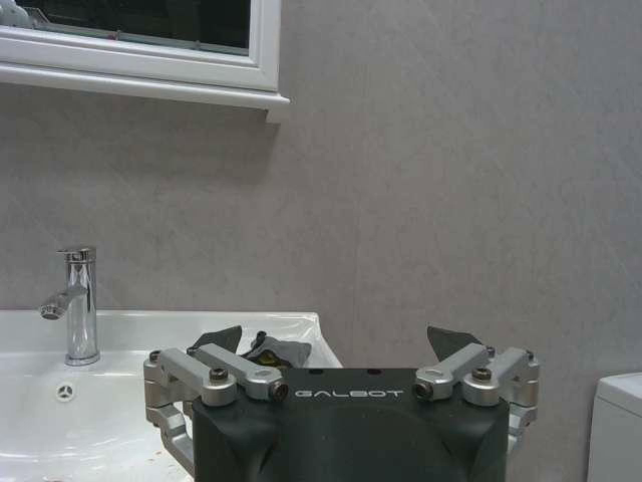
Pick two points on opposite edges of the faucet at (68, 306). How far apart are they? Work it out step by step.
Physical size ≈ 18.7 cm
Edge pixels: (67, 249), (71, 365)
Size in pixels = sqrt((71 - 67)^2 + (365 - 249)^2) = 116 px
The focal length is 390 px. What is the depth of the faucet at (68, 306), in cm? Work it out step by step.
Distance from the camera = focal length * physical size / size in pixels = 390 * 18.7 / 116 = 62.9 cm
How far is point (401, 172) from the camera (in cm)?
78.8
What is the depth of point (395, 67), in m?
0.77
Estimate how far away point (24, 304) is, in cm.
67.1
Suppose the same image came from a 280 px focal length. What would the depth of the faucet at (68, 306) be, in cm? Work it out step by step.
Distance from the camera = focal length * physical size / size in pixels = 280 * 18.7 / 116 = 45.1 cm
